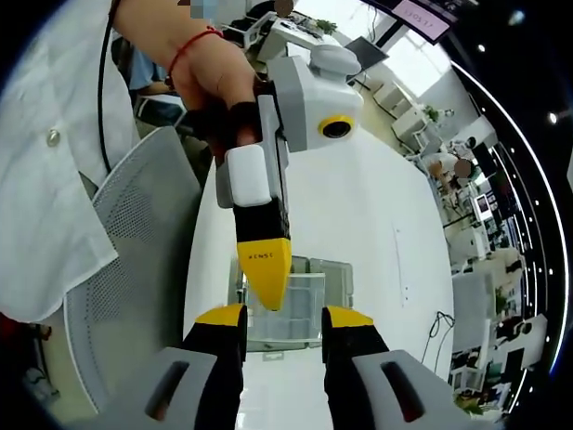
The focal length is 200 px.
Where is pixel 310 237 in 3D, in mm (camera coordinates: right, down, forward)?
(51, 47, 409)

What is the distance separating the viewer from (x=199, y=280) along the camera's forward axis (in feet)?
0.909

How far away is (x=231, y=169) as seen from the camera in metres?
0.096

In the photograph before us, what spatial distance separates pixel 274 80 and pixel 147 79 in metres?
0.775

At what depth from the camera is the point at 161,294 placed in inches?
8.76

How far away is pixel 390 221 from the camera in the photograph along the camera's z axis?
0.583 m

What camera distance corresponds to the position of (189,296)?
25.9cm

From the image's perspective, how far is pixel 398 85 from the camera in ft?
11.330

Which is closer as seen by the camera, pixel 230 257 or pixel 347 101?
pixel 347 101

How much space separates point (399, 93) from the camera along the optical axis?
3264 mm

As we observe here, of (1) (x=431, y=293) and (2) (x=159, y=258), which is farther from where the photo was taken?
(1) (x=431, y=293)

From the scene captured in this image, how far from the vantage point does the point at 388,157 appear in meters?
0.791

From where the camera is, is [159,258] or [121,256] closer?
[121,256]

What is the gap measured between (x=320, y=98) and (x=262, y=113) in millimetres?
38

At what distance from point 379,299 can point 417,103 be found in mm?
5305

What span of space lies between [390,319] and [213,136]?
0.563m

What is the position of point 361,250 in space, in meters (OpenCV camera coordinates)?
(0.191, 0.089, 0.467)
